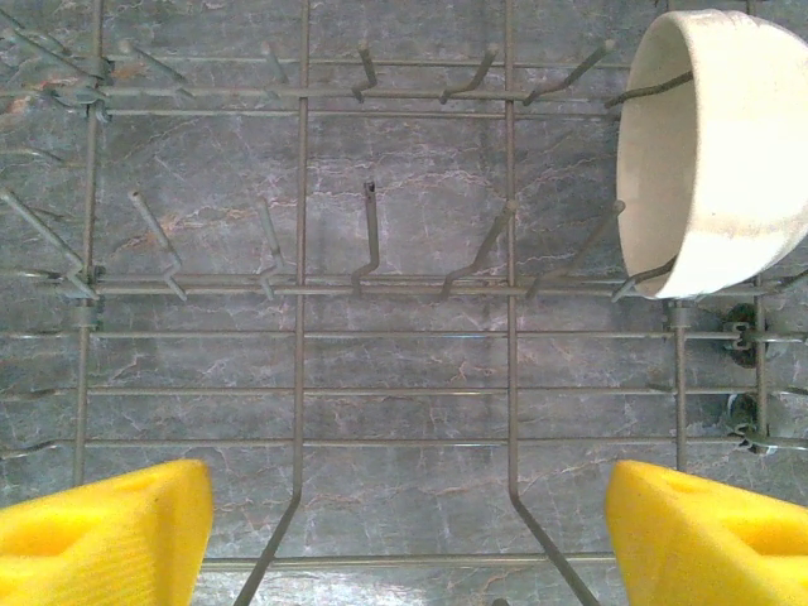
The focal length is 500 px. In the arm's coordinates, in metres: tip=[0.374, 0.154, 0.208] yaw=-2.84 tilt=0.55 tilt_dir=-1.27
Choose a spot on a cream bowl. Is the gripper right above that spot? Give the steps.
Cream bowl: pixel (720, 152)
Where the gripper would land: (408, 396)
Error right in the image ≈ 0.098 m
Error up in the image ≈ 0.088 m
Image right, in the arm's axes = (cos(yaw), sin(yaw)) = (cos(-2.84), sin(-2.84)) = (-0.955, -0.297)
Image up, in the arm's axes = (-sin(yaw), cos(yaw)) = (0.297, -0.955)
Move = error right * image right + error up * image up = 0.098 * (-0.955, -0.297) + 0.088 * (0.297, -0.955) = (-0.067, -0.113) m
Goal = tip + move = (0.374, 0.154) + (-0.067, -0.113) = (0.307, 0.041) m
Distance to move = sqrt((-0.067)^2 + (-0.113)^2) = 0.131 m
Lined up (within 0.02 m)? 0.131 >= 0.02, so no
